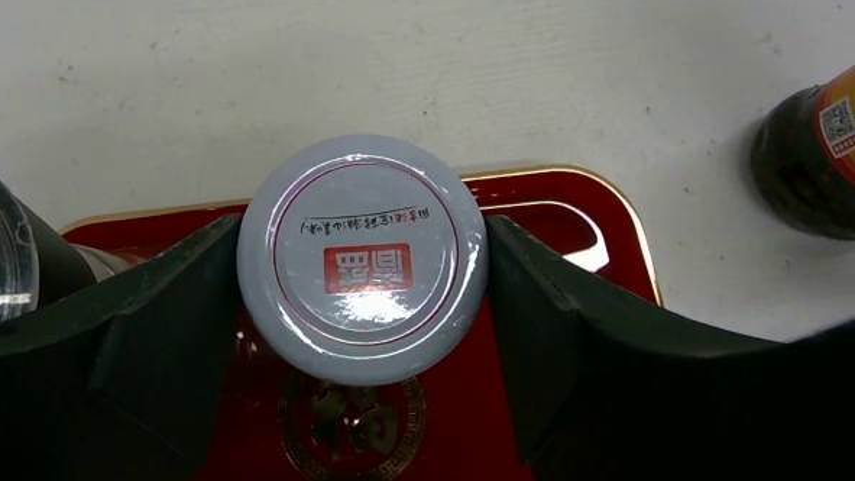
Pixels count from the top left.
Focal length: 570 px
**What's the z-distance of the red tray seen at [426, 439] from the camera? (Unit: inches)**
Looks like 8.3 inches.

**Does reaching the red tray seen at [426, 439] mean moving the hand left or right?**
Right, that's it.

**Straight-line distance, gripper fingertips to the grey-lidded jar seen at [365, 251]? (Unit: inches)**
0.7 inches.

